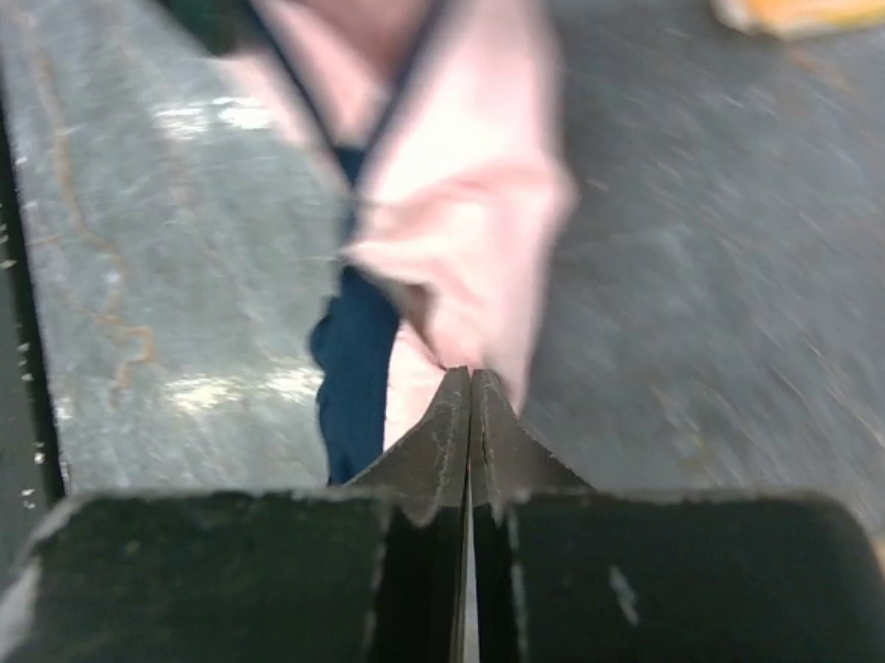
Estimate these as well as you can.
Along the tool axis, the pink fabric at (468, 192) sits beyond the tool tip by 4.4 cm.
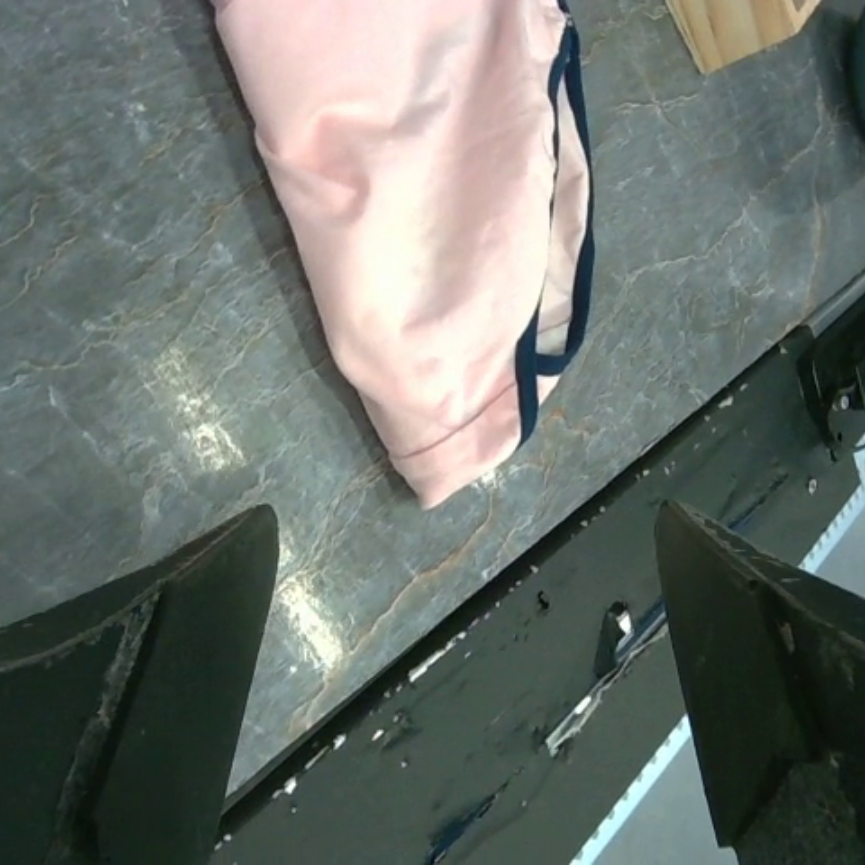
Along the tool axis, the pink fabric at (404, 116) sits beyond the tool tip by 13.8 cm.
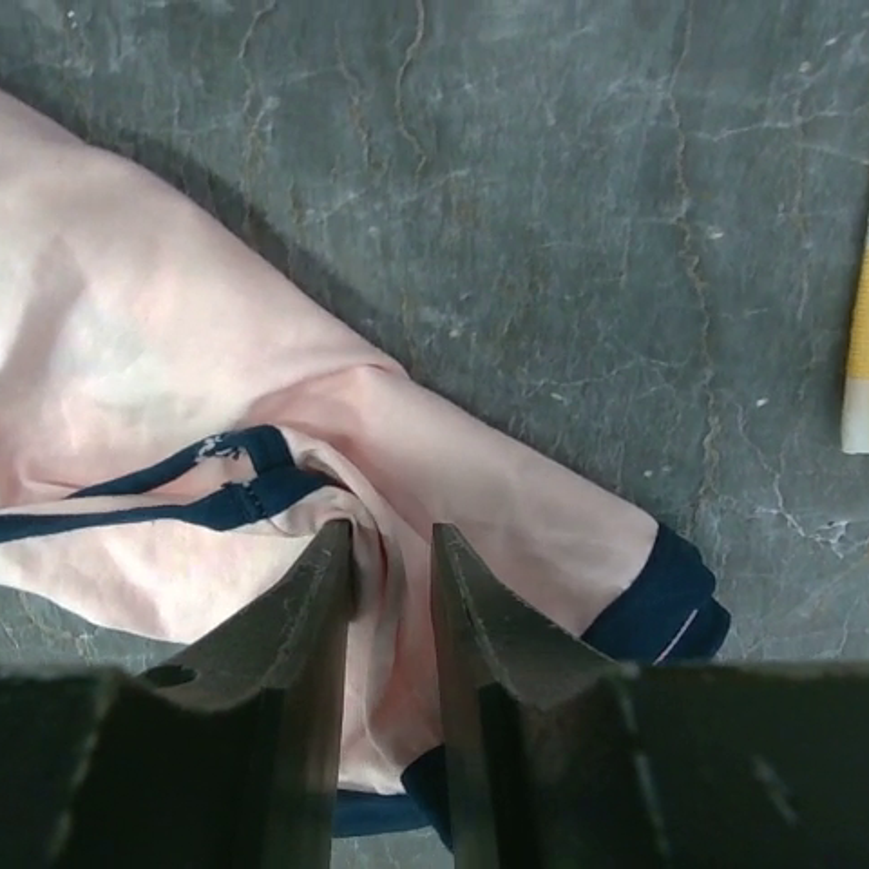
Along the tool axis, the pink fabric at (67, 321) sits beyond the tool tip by 3.7 cm.
